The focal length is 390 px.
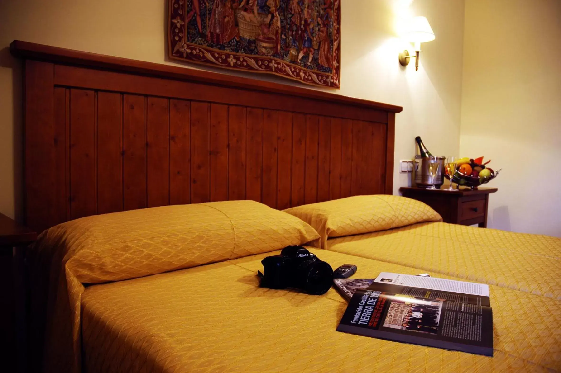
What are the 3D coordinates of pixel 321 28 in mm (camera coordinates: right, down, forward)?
(226, -867, 2160)

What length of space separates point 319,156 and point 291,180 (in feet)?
0.83

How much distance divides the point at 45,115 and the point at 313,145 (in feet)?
4.20

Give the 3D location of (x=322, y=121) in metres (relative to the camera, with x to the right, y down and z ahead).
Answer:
(0.23, -0.36, 2.20)

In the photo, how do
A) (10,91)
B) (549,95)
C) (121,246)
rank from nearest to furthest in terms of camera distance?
(121,246)
(10,91)
(549,95)

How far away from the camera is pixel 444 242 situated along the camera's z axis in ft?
5.38

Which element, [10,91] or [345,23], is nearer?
[10,91]

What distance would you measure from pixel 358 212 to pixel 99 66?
3.99 feet

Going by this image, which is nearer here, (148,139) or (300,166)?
(148,139)

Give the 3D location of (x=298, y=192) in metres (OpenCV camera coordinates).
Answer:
(0.09, 0.03, 2.09)

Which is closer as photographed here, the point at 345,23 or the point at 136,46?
the point at 136,46

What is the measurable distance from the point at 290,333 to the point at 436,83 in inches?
114

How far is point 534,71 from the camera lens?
310 centimetres

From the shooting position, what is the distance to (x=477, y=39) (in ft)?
11.1

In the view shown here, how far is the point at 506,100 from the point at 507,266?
2474 millimetres

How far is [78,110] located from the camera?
55.6 inches

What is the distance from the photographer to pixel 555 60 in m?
3.01

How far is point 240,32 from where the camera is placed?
1794 millimetres

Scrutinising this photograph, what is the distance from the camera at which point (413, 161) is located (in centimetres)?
289

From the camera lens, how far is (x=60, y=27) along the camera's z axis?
138cm

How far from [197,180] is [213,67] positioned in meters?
0.51

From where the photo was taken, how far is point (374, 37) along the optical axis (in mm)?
2523

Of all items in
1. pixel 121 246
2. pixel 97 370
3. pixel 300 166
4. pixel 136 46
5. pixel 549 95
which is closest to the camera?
pixel 97 370
